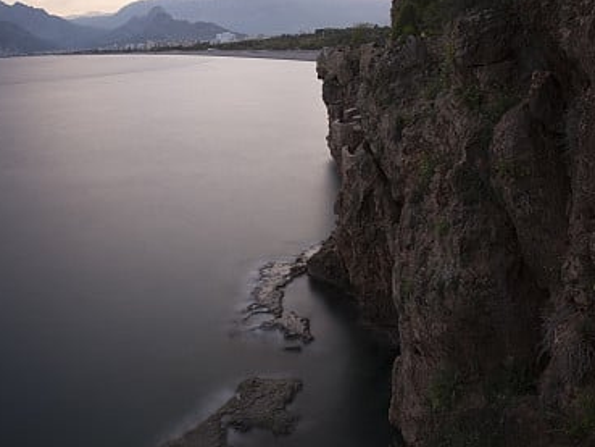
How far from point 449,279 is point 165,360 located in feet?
49.0

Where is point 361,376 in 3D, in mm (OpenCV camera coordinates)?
(2441, 5713, 23374)

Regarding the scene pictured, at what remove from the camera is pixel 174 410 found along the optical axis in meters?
22.0

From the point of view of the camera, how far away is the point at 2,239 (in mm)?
40021

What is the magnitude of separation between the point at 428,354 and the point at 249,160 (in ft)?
152

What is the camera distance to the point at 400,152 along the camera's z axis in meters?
18.7

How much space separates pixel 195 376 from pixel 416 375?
10529 mm

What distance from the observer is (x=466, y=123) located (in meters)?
13.9

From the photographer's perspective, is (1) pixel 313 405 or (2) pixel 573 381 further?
(1) pixel 313 405

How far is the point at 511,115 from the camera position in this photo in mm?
12078

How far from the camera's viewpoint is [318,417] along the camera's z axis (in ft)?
69.5

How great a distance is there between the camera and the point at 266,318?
27852 millimetres

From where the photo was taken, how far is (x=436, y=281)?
14.3 metres

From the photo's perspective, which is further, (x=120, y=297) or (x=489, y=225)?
(x=120, y=297)

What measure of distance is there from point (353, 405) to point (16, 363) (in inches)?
548

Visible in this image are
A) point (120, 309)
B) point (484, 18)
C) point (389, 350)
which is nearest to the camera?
point (484, 18)

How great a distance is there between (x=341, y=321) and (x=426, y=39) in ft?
43.5

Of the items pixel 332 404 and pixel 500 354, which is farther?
pixel 332 404

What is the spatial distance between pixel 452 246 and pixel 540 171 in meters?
3.00

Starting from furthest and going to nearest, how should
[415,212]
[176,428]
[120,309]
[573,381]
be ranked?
[120,309] → [176,428] → [415,212] → [573,381]

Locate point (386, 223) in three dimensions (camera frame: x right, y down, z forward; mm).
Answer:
(3373, -61, 22925)

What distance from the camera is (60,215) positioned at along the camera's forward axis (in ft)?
149

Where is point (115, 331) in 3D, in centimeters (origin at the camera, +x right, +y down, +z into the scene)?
(-824, 479, 2774)
